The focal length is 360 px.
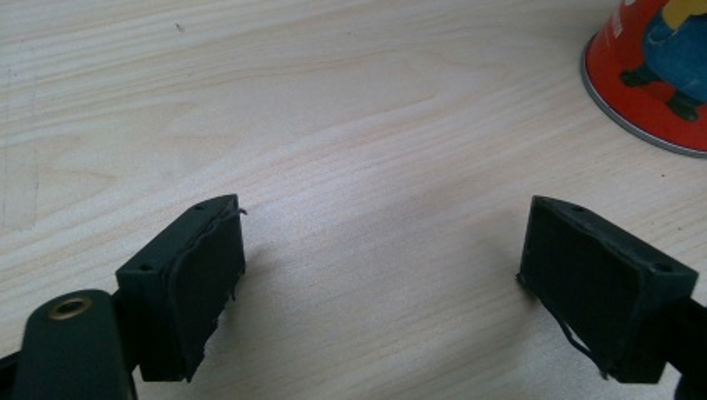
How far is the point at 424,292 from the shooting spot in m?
0.10

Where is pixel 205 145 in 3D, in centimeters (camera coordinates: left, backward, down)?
(5.0, -12.3, -1.9)

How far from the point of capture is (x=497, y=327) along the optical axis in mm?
96

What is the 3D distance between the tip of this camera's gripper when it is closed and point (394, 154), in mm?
25

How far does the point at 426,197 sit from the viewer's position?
114 millimetres

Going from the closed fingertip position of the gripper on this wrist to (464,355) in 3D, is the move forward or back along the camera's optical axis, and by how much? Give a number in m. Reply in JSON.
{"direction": "back", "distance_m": 0.021}

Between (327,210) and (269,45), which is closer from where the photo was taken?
(327,210)

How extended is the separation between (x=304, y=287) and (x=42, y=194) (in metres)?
0.09

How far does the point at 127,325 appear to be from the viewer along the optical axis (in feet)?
0.20

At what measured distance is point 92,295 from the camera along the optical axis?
60mm

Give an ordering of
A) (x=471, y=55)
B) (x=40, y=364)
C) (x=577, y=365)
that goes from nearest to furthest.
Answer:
(x=40, y=364) → (x=577, y=365) → (x=471, y=55)

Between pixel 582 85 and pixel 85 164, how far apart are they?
0.18 meters

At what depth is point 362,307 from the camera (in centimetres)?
9.8

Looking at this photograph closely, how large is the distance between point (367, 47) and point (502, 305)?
10.9cm

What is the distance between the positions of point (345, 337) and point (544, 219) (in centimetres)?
5.6

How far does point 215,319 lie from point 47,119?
0.11m

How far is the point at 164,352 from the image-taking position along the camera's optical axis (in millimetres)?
63

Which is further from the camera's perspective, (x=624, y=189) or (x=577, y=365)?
(x=624, y=189)

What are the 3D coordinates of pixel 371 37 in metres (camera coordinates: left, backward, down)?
(-0.007, -0.150, -0.068)

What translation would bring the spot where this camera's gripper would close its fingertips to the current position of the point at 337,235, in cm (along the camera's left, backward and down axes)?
(1.4, 0.6, 0.3)

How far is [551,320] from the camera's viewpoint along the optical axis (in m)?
0.10

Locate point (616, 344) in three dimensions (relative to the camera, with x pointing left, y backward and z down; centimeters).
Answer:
(-4.5, -6.1, 2.5)

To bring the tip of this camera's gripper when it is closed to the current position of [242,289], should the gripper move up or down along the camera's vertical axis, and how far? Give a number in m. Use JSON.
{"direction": "down", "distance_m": 0.017}

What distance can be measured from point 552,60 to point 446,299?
0.11 metres

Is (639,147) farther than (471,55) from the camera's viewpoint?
No

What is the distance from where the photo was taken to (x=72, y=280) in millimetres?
100

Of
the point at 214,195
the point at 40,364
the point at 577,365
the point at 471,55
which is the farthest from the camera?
the point at 471,55
